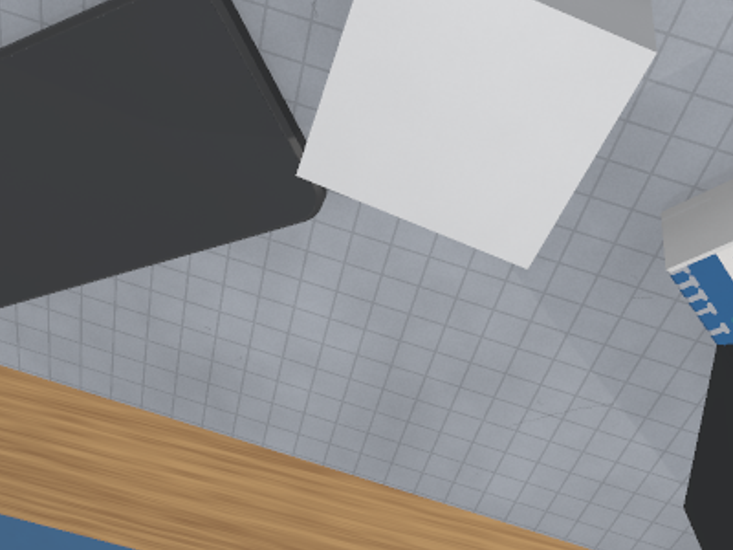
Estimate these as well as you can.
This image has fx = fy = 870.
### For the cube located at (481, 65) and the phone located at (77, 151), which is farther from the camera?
the phone

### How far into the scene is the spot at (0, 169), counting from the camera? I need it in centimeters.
27.4 cm

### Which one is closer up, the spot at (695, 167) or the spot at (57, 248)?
the spot at (695, 167)

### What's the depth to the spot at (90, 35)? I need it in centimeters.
23.9 cm

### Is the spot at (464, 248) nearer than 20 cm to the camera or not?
no

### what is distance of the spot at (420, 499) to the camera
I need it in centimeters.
34.3 cm

